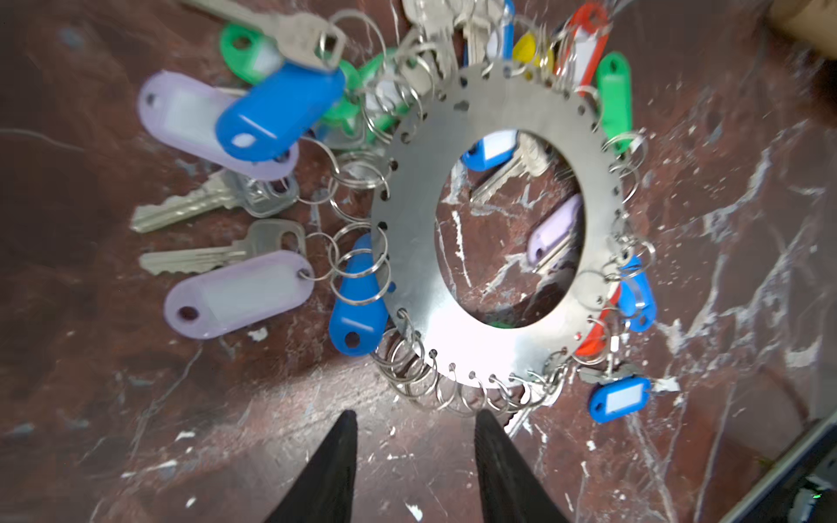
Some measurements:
Relative to the blue tag @ (260, 126), the green tag @ (614, 69) is on the right in the image.
the depth move for the blue tag @ (260, 126) to reach the green tag @ (614, 69), relative to the camera, is farther
